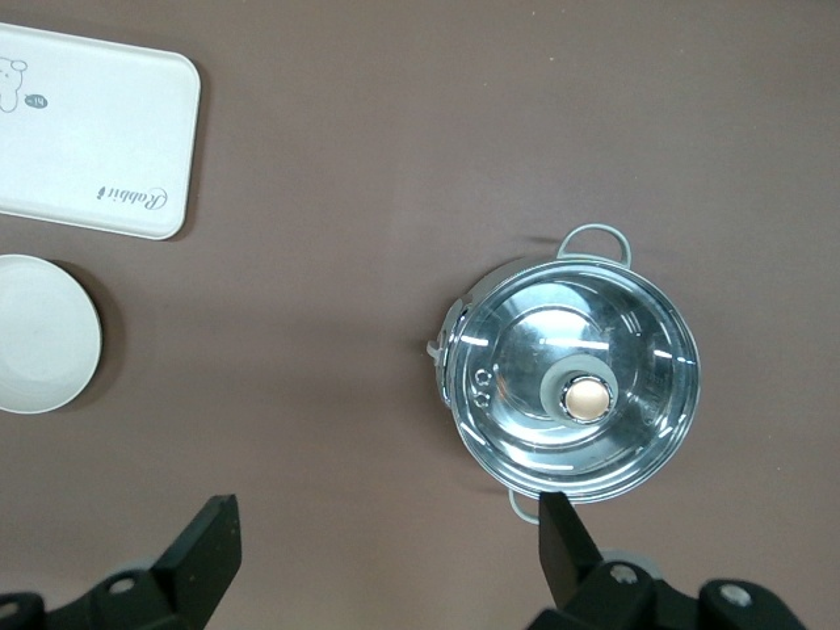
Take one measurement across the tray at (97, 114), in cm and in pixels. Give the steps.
True size ~ 22.0 cm
Edges: (74, 225), (105, 43)
Size in the image = sqrt((105 - 74)**2 + (225 - 43)**2) = 185 px
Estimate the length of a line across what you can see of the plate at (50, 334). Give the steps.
True size ~ 18.4 cm
Edges: (50, 263), (50, 410)
Size in the image = 410 - 263 = 147 px
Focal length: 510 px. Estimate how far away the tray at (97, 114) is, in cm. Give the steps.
Depth = focal length * true size / size in the image = 510 * 22.0 / 185 = 60.6 cm
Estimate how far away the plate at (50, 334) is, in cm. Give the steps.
Depth = focal length * true size / size in the image = 510 * 18.4 / 147 = 63.8 cm
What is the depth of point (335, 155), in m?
0.60
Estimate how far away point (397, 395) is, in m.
0.63
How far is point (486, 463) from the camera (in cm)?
49.9
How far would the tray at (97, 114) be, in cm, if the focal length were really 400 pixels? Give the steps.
Depth = focal length * true size / size in the image = 400 * 22.0 / 185 = 47.6 cm
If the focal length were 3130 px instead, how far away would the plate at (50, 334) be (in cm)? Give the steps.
Depth = focal length * true size / size in the image = 3130 * 18.4 / 147 = 391.8 cm
